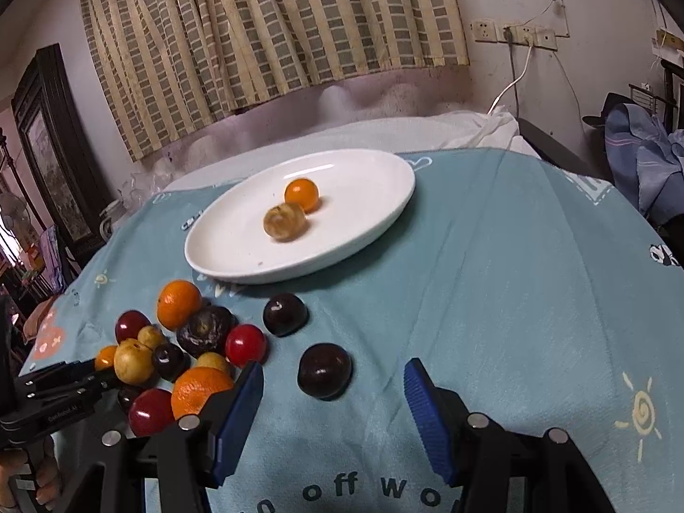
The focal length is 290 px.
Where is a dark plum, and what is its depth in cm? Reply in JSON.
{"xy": [324, 370], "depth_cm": 15.1}
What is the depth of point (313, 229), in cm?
28.3
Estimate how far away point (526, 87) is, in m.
0.661
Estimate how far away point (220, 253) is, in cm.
29.5
